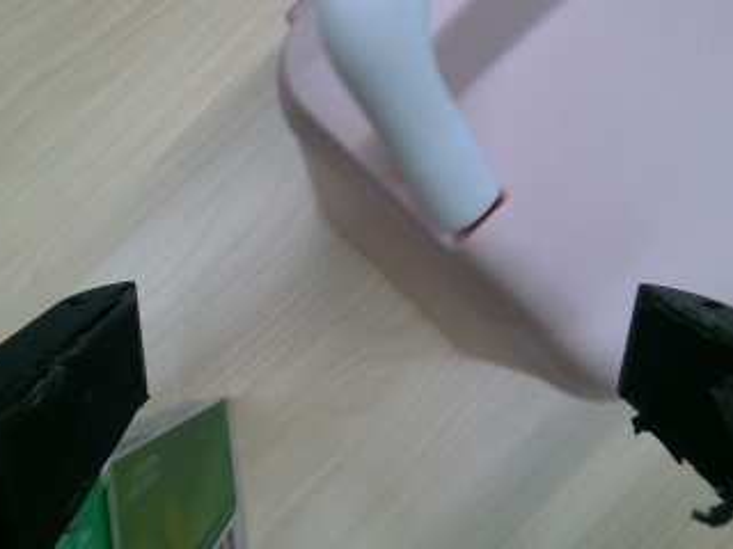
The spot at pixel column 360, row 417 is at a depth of 27.6 centimeters.
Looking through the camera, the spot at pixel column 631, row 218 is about 13.9 centimeters away.
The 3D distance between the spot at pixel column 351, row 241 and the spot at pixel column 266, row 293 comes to 5.7 centimeters.
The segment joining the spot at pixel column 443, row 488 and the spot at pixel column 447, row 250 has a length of 18.1 centimeters.
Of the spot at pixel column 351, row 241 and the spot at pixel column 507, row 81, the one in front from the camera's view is the spot at pixel column 507, row 81.
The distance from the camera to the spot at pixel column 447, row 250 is 14.3 centimeters.
